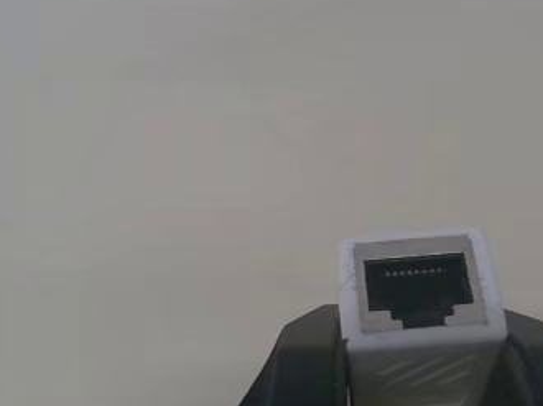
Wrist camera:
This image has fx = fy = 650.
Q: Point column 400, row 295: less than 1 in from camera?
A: No.
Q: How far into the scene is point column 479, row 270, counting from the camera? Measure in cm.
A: 8.2 cm.
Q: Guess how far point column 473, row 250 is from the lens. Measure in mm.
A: 83 mm.
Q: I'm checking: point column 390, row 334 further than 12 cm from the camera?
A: No.
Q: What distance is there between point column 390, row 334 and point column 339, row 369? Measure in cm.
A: 0.9 cm.
